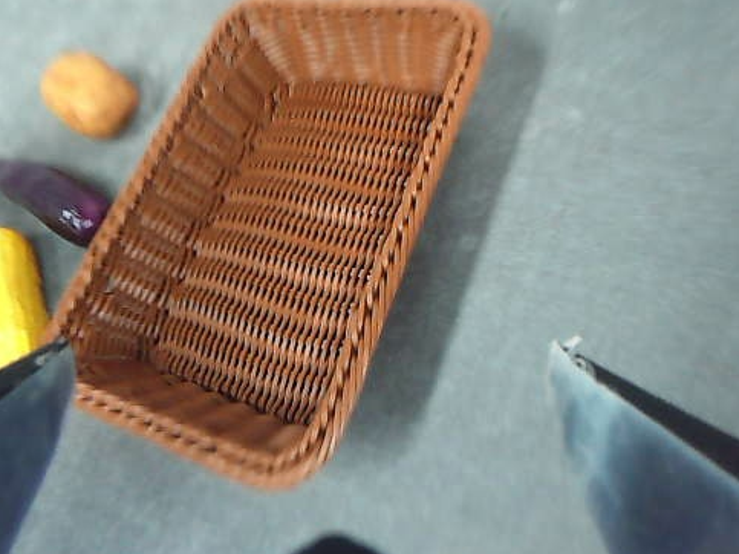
From the fingertips, the distance to the corn comes to 416mm.
The Euclidean distance from the gripper fingertips to the purple eggplant is 392mm.
In the left-right direction, the potato is displaced from the claw by 181mm to the left.
The wicker basket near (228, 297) has a depth from the camera of 427mm.
